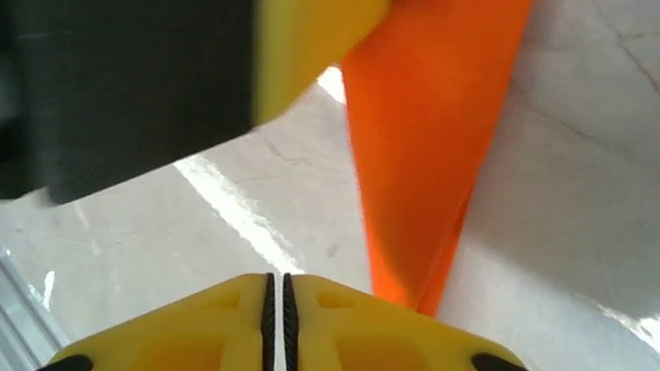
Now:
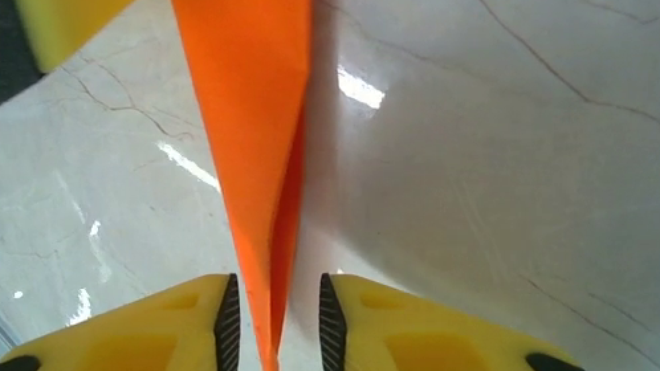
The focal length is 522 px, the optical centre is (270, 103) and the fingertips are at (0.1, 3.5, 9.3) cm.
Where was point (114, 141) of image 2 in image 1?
[217, 153]
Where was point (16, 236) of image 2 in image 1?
[74, 222]
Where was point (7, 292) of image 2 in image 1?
[49, 273]
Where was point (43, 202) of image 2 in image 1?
[115, 196]
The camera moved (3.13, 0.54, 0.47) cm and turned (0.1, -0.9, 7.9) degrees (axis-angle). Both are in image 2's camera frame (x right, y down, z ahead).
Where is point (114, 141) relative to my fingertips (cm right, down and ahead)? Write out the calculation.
Match in image 1: (217, 153)
Lens distortion: small
With the camera's turn undone = (217, 153) rotated by (-0.1, 0.9, -7.9) degrees = (233, 160)
Parallax in x = 233 - 114 = 119 px
Pixels from centre = 233 - 270 = -37 px
Depth = (focal length * move right - pixels from centre * move ahead) / parallax = (522 * 3.13 - (-37) * 0.47) / 119 = (1633.86 - (-17.39)) / 119 = 1651.25 / 119 = 13.9 cm
Right of the camera = (x - centre x) * depth / focal length = (114 - 270) * 13.9 / 522 = -4.2 cm
Down from the camera = (y - centre y) * depth / focal length = (141 - 103) * 13.9 / 522 = 1.0 cm
From the fingertips = (right, down, depth) - fingertips = (-4.2, 1.0, 13.9) - (0.1, 3.5, 9.3) = (-4.3, -2.5, 4.6) cm
Would closing now pinch that exact spot? no
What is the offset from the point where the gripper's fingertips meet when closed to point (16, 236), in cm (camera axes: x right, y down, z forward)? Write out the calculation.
Match in image 1: (74, 222)
Lens distortion: small
With the camera's turn undone = (74, 222) rotated by (-0.1, 0.9, -7.9) degrees = (101, 247)
Parallax in x = 101 - 16 = 85 px
Pixels from centre = 101 - 270 = -169 px
Depth = (focal length * move right - pixels from centre * move ahead) / parallax = (522 * 3.13 - (-169) * 0.47) / 85 = (1633.86 - (-79.43)) / 85 = 1713.29 / 85 = 20.2 cm
Right of the camera = (x - centre x) * depth / focal length = (16 - 270) * 20.2 / 522 = -9.8 cm
Down from the camera = (y - centre y) * depth / focal length = (236 - 103) * 20.2 / 522 = 5.1 cm
From the fingertips = (right, down, depth) - fingertips = (-9.8, 5.1, 20.2) - (0.1, 3.5, 9.3) = (-9.9, 1.6, 10.9) cm
Would closing now pinch that exact spot? no
